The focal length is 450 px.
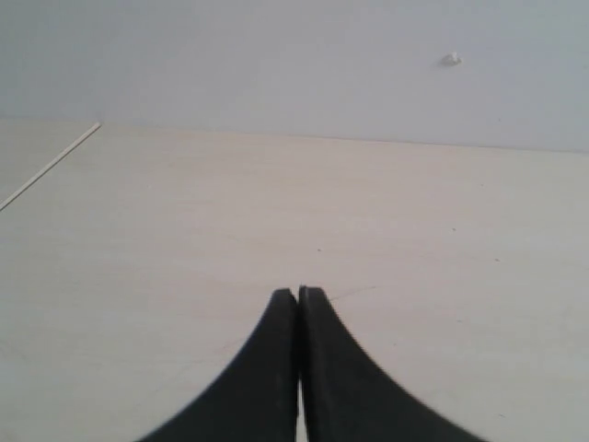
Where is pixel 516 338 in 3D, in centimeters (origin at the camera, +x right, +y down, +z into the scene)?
(17.6, 10.8, 36.0)

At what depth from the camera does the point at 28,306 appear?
37.8 cm

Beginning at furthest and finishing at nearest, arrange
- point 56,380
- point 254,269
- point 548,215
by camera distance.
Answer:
1. point 548,215
2. point 254,269
3. point 56,380

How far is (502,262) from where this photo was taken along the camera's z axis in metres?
0.439

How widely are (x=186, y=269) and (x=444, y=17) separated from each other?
1.452ft

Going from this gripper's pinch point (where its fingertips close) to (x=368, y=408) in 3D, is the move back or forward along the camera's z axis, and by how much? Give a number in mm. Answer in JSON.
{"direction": "back", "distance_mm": 54}

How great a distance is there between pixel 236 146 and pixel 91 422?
0.422m

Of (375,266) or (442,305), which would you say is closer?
(442,305)

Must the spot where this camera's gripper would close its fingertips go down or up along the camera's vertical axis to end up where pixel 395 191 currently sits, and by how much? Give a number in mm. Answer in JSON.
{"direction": "up", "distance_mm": 43}

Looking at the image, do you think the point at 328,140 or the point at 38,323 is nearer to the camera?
the point at 38,323

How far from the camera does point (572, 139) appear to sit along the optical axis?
2.164 feet

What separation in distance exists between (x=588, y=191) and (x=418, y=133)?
0.744 feet

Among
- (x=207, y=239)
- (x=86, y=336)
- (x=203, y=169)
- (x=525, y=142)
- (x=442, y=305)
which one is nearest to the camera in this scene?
(x=86, y=336)

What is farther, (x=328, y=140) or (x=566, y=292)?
(x=328, y=140)

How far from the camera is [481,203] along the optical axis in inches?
20.97

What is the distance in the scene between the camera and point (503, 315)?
38.1 centimetres

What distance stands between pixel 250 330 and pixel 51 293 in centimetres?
17.8

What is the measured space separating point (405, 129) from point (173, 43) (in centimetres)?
35.0

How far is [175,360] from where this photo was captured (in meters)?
0.334

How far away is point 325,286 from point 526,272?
0.192 metres

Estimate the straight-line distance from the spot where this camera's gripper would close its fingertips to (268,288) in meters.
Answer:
0.286

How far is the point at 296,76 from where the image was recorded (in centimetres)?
63.5

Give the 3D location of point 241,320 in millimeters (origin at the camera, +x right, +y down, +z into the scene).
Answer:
(-42, 98, 369)

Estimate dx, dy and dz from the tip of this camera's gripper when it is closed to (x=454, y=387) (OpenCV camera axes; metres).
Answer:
(0.112, 0.099, 0.201)

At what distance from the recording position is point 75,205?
510 millimetres

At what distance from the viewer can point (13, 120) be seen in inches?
27.95

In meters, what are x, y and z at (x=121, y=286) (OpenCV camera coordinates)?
(-0.150, 0.076, 0.399)
